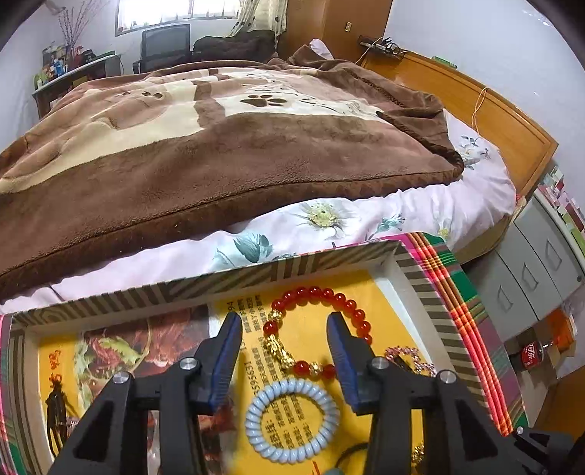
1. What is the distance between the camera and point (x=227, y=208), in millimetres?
279
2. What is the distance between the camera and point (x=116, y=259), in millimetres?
207
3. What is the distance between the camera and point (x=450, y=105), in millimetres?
970
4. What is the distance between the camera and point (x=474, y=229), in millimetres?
460
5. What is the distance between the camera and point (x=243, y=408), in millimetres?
108
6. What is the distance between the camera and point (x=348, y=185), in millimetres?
378
